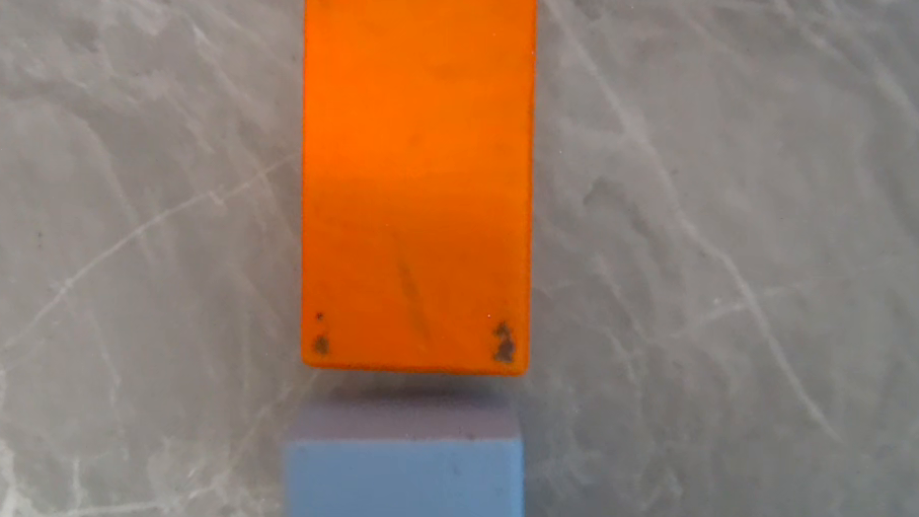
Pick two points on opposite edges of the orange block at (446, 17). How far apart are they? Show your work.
Real span ≈ 2.8 cm
Edge pixels: (305, 16), (534, 18)
Span in the image = √((534 − 305)² + (18 − 16)²) = 229 px
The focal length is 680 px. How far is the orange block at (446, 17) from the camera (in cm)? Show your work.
Distance = focal length × real span ÷ span in the image = 680 × 2.8 ÷ 229 = 8.3 cm
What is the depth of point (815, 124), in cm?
9.4
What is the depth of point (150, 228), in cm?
10.2
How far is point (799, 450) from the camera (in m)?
0.10
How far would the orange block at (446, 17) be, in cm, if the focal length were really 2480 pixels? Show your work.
Distance = focal length × real span ÷ span in the image = 2480 × 2.8 ÷ 229 = 30.3 cm
